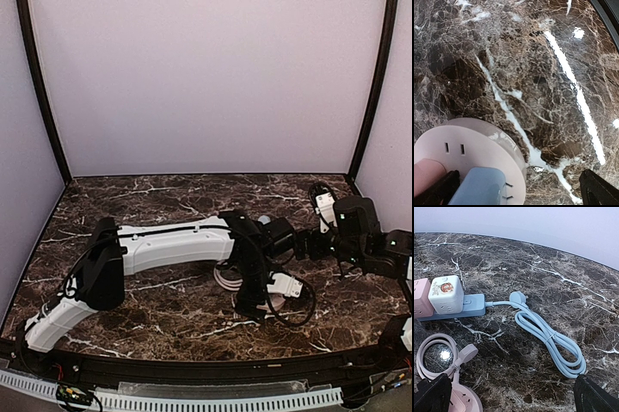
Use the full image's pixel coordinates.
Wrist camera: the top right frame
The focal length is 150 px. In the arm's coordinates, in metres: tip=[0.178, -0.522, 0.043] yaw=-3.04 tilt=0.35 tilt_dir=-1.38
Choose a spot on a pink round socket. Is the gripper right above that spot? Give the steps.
Pink round socket: pixel (470, 149)
Going straight down, the gripper lands at: (521, 180)
Offset right in the picture ≈ -0.034 m
Offset up in the picture ≈ 0.024 m
Picture right, in the arm's axes = (cos(yaw), sin(yaw)) = (cos(-3.04), sin(-3.04)) = (-0.995, -0.101)
Picture up, in the arm's axes = (-sin(yaw), cos(yaw)) = (0.101, -0.995)
Move = offset right * picture right + offset up * picture up = -0.034 * (-0.995, -0.101) + 0.024 * (0.101, -0.995) = (0.036, -0.020) m
Target = tip + move = (0.178, -0.522) + (0.036, -0.020) = (0.214, -0.542) m
Distance to move = sqrt(0.036^2 + (-0.020)^2) = 0.041 m
Lined up (within 0.02 m)? 0.041 >= 0.02, so no
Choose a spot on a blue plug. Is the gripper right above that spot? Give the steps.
Blue plug: pixel (482, 186)
Going straight down, the gripper lands at: (521, 180)
Offset right in the picture ≈ -0.021 m
Offset up in the picture ≈ 0.009 m, ignoring height (the point only appears below the landing spot because of the viewpoint)
Picture right, in the arm's axes = (cos(yaw), sin(yaw)) = (cos(-3.04), sin(-3.04)) = (-0.995, -0.101)
Picture up, in the arm's axes = (-sin(yaw), cos(yaw)) = (0.101, -0.995)
Move = offset right * picture right + offset up * picture up = -0.021 * (-0.995, -0.101) + 0.009 * (0.101, -0.995) = (0.022, -0.007) m
Target = tip + move = (0.178, -0.522) + (0.022, -0.007) = (0.200, -0.529) m
Distance to move = sqrt(0.022^2 + (-0.007)^2) = 0.023 m
Lined up (within 0.02 m)? 0.023 >= 0.02, so no
